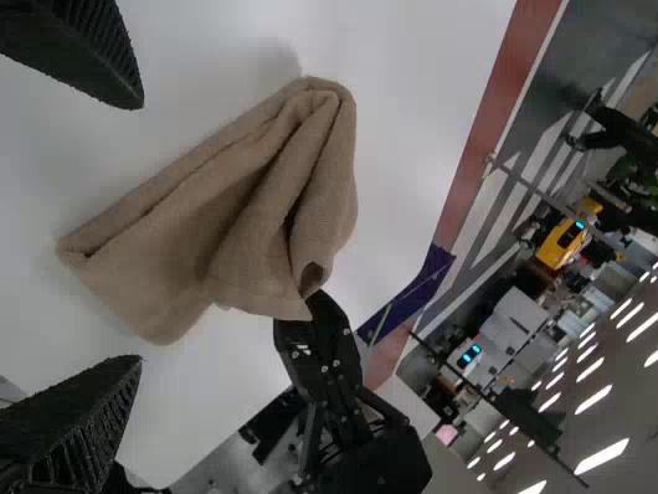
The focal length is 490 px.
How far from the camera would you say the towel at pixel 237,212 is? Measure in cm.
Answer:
40.0 cm
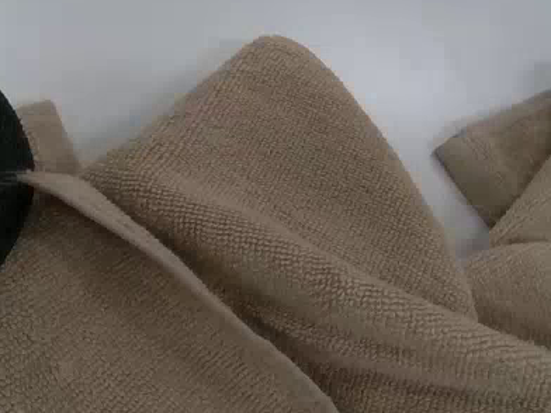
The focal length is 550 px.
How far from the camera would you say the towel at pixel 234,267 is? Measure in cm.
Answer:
19.3 cm
